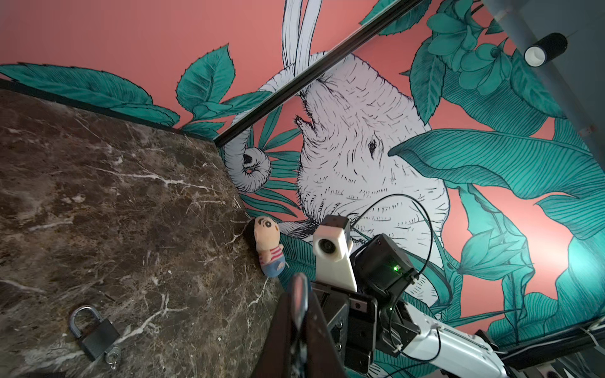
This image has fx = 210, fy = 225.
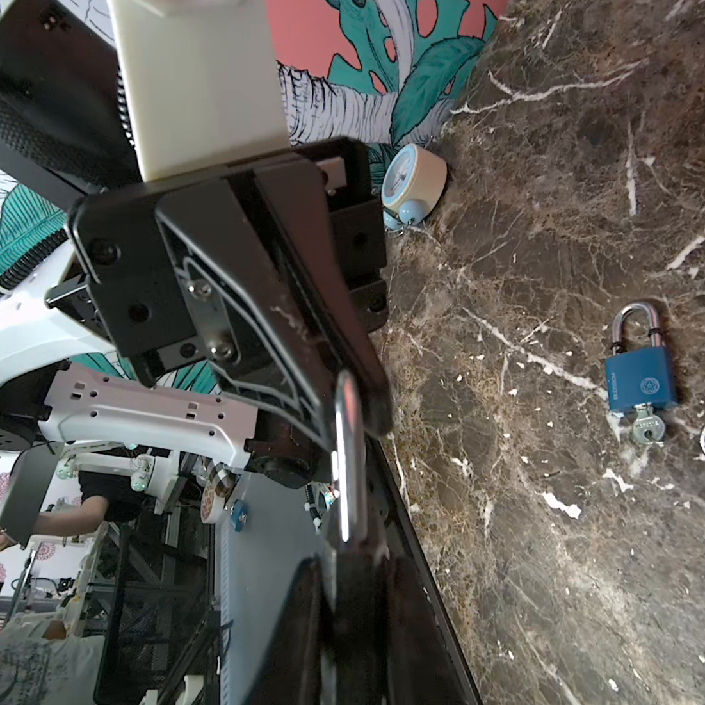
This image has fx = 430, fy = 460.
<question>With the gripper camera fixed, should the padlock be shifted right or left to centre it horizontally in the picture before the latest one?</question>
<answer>Right</answer>
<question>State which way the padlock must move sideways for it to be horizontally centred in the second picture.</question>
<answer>Left</answer>
